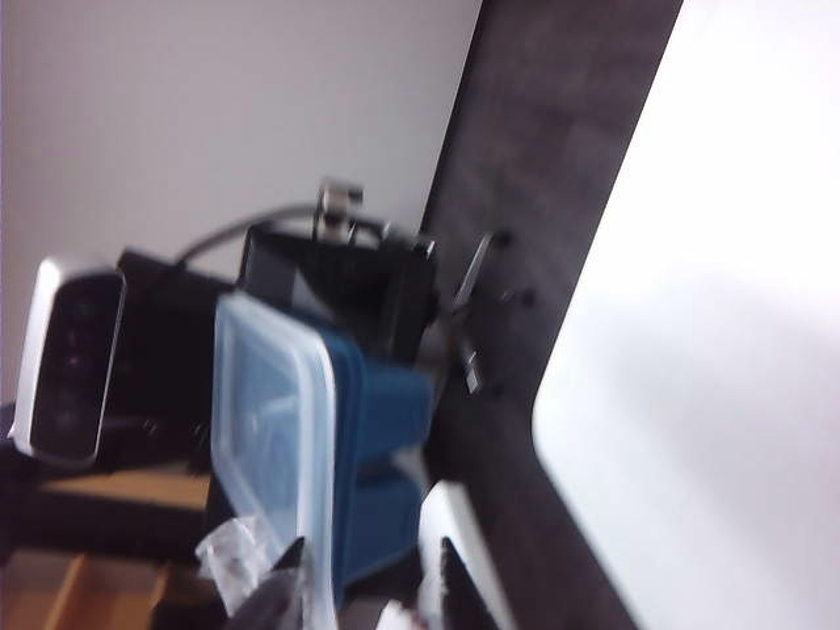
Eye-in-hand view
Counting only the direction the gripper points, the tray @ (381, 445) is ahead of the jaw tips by 0.041 m.
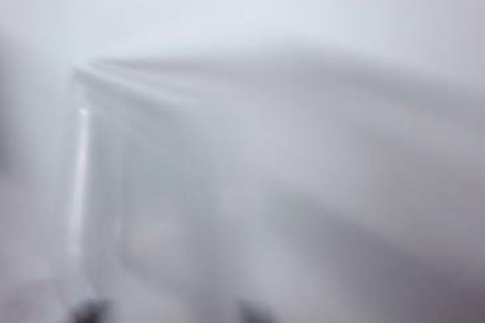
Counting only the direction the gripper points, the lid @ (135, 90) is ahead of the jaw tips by 0.091 m.
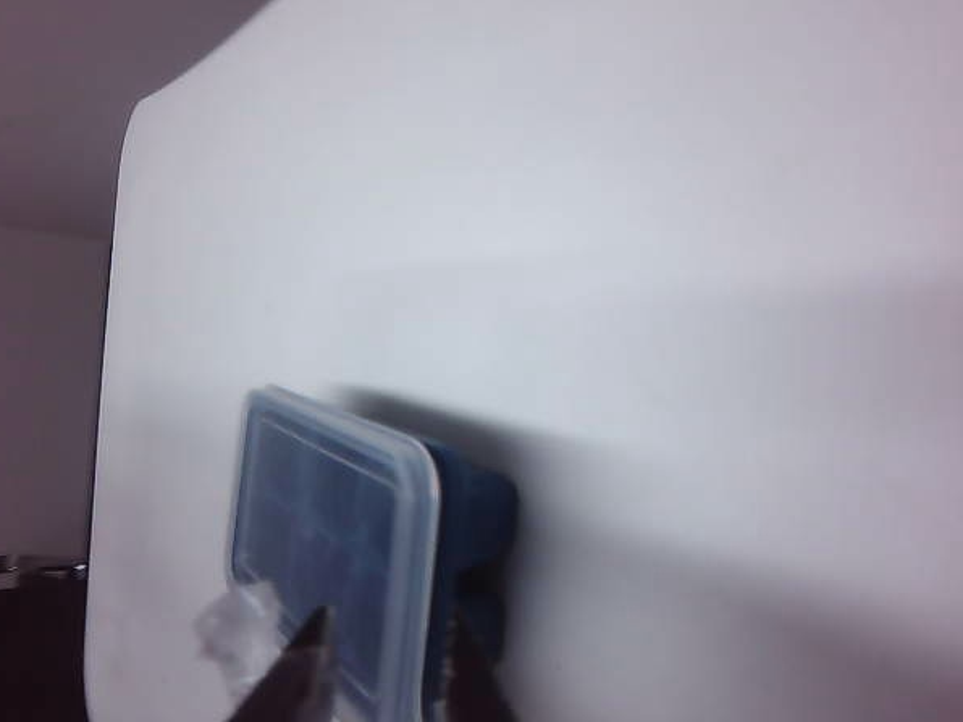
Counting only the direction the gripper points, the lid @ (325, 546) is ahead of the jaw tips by 0.080 m.
